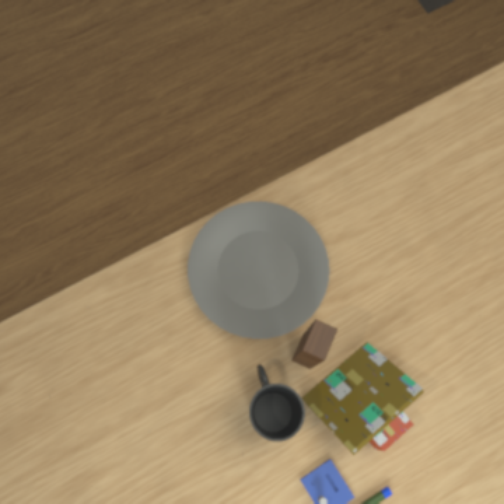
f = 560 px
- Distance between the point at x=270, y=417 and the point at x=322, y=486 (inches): 5 in
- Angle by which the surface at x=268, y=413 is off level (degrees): 0 degrees
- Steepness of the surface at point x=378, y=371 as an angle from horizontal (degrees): 35 degrees
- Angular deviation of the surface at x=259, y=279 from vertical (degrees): 90 degrees
